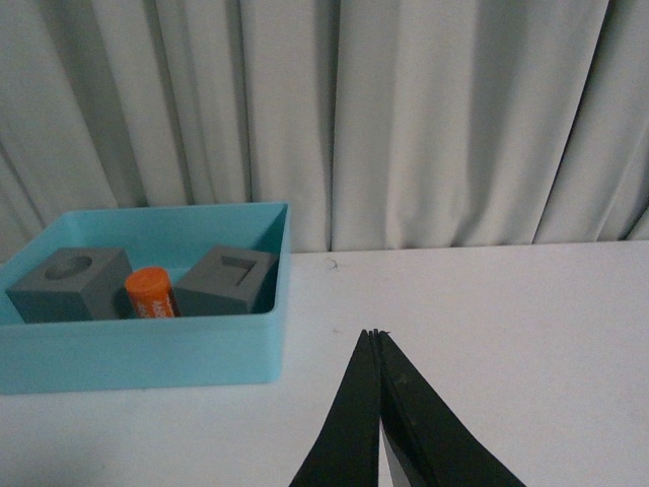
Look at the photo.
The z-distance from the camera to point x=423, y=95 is 19.9in.
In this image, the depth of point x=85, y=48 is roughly 18.7in.
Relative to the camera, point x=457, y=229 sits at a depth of 25.3in.
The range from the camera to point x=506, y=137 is 20.9in.
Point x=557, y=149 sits 21.0in from the camera.
